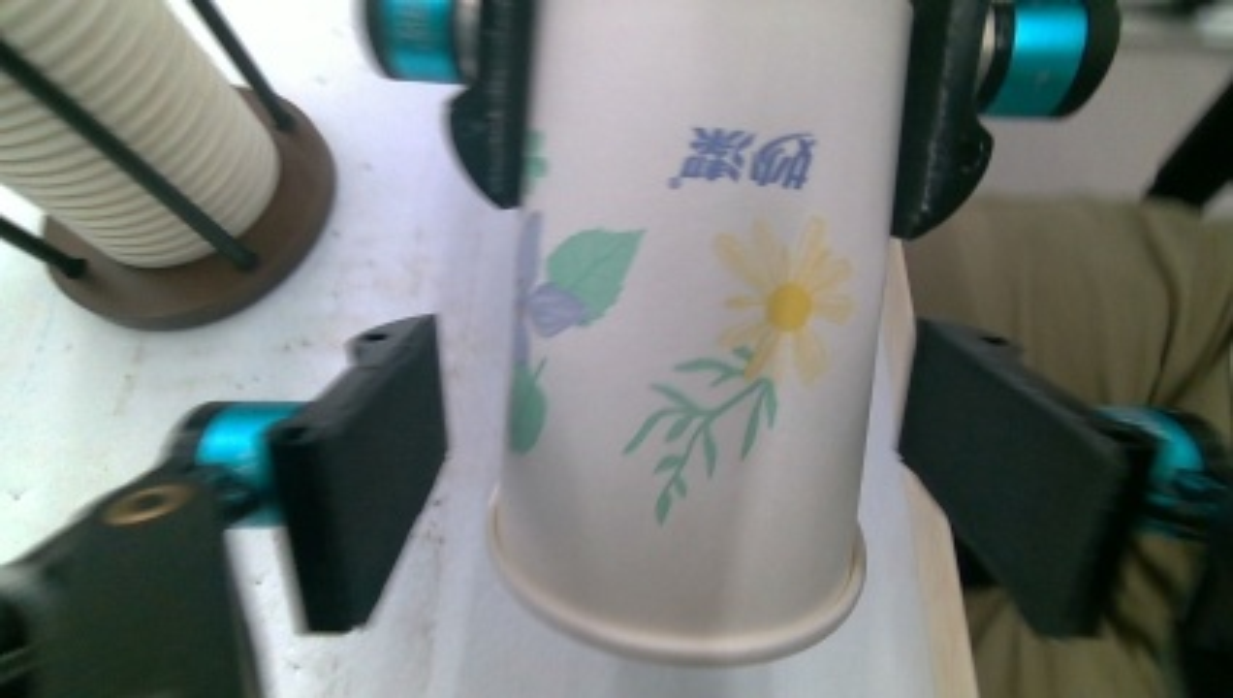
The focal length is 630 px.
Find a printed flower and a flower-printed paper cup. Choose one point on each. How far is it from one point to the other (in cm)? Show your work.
Printed flower: pixel (795, 283), depth: about 6.9 cm
Flower-printed paper cup: pixel (673, 530), depth: about 7.8 cm
Offset across the image: about 3.2 cm
Depth offset = 7.8 - 6.9 = 0.9 cm
Distance = sqrt(offset across the image^2 + depth offset^2) = sqrt(3.2^2 + 0.9^2) = 3.3 cm
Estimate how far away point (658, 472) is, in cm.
7.3
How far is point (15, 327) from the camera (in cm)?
23.4
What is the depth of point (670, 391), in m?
0.07
